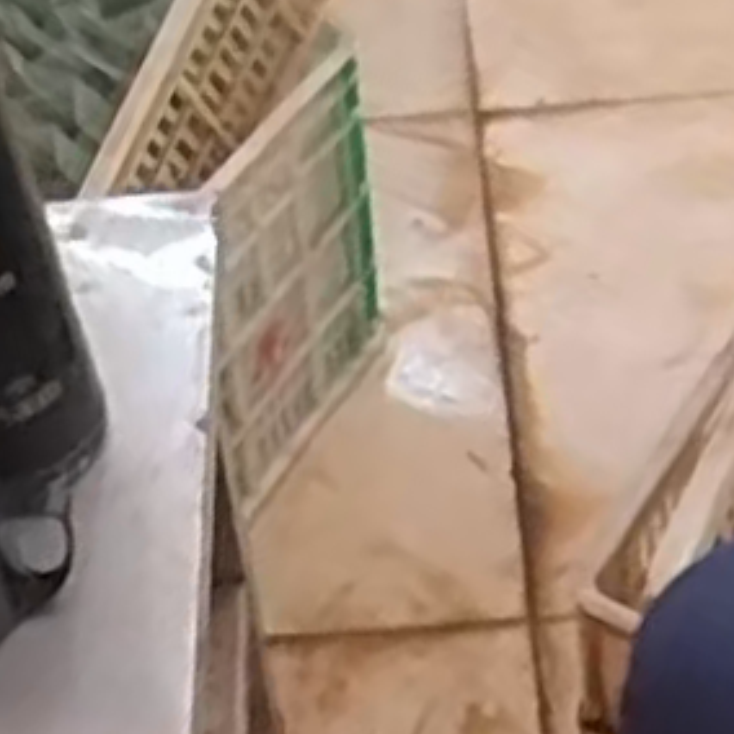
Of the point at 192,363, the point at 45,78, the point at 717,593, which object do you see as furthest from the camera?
the point at 45,78

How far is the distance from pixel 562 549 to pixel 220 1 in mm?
462

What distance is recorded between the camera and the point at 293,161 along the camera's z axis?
118.0cm

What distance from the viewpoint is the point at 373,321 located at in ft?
4.636

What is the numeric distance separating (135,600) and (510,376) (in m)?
0.770

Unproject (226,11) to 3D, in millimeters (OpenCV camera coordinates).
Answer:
(-96, -240, 1122)

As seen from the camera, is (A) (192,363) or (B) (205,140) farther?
(B) (205,140)

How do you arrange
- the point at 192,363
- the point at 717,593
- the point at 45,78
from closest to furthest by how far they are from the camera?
the point at 717,593, the point at 192,363, the point at 45,78

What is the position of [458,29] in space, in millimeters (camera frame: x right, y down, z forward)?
(102, -377, 1848)

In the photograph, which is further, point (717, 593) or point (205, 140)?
point (205, 140)

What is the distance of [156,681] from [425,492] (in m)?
0.684

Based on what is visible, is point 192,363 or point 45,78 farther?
point 45,78

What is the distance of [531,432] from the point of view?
1.322 m

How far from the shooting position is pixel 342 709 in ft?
3.760

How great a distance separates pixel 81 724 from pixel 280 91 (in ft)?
2.367

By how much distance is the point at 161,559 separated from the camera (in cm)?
64.7

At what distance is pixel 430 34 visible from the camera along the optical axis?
5.997 ft

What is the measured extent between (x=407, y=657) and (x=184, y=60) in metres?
0.434

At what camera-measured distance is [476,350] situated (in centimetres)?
139.3

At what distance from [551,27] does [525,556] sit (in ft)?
2.287

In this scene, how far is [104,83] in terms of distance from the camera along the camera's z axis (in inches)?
44.16

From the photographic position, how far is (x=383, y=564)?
4.038ft

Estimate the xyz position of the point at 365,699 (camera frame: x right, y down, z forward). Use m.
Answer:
(0.000, 0.221, 1.150)
